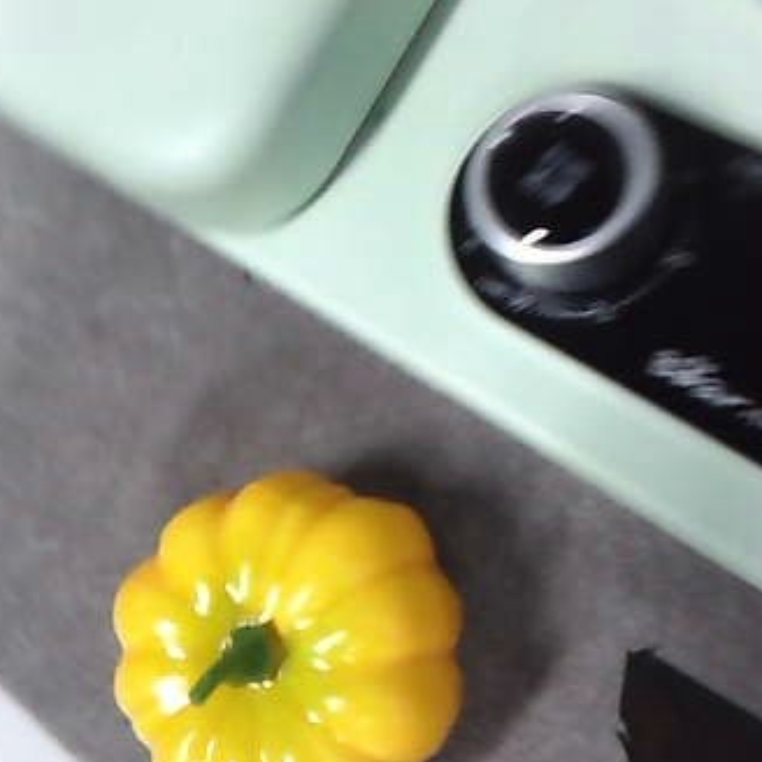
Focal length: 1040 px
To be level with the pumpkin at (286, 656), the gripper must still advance 8.6 centimeters.
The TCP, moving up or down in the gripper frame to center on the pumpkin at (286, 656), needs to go 5.1 centimeters down.
